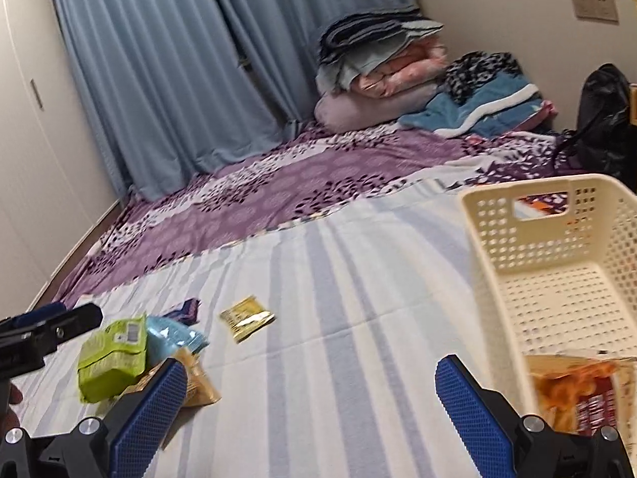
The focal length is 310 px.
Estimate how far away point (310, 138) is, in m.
1.343
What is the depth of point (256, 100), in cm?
131.3
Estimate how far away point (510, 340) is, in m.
0.130
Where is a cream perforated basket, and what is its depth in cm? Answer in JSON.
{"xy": [540, 251], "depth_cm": 26.4}
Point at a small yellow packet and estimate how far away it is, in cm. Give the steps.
Pixel: (247, 316)
Opposite edges: (228, 329), (264, 306)
Size in pixels = √((264 − 228)² + (329 − 306)²) = 43 px
Real size ≈ 5.3 cm
Distance from the camera = focal length × real size / size in pixels = 310 × 5.3 / 43 = 38.2 cm
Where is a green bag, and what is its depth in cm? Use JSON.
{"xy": [113, 357], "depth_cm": 28.8}
